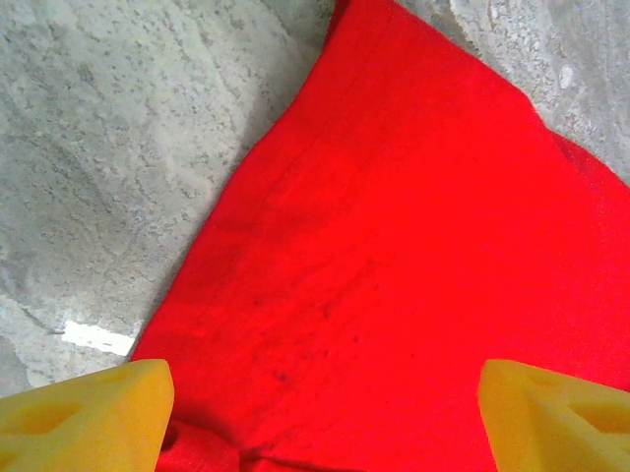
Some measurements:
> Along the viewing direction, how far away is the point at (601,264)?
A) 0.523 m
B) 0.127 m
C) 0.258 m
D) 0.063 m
C)
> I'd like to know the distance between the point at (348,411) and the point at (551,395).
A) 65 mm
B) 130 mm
B)
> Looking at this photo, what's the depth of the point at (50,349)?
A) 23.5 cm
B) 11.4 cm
B)
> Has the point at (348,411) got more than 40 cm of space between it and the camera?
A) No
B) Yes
A)
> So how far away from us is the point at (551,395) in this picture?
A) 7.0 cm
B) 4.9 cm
A)
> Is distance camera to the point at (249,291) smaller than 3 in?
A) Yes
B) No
B)
